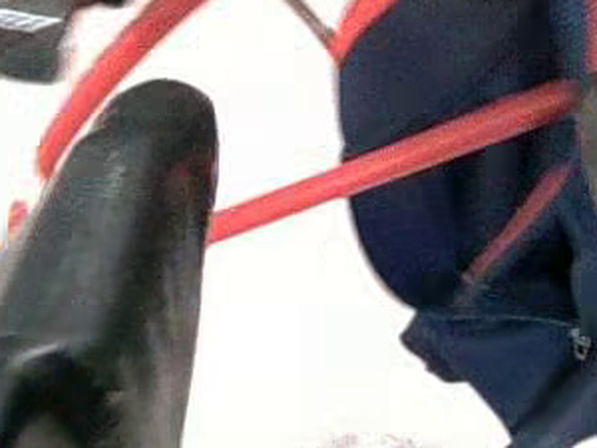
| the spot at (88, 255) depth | 64 millimetres |
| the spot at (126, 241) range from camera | 65 millimetres |
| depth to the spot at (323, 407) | 823 millimetres |
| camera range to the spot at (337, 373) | 832 millimetres |
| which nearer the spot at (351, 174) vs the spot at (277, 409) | the spot at (351, 174) |
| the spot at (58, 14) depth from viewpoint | 124 millimetres |
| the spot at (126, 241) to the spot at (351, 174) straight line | 120 millimetres |
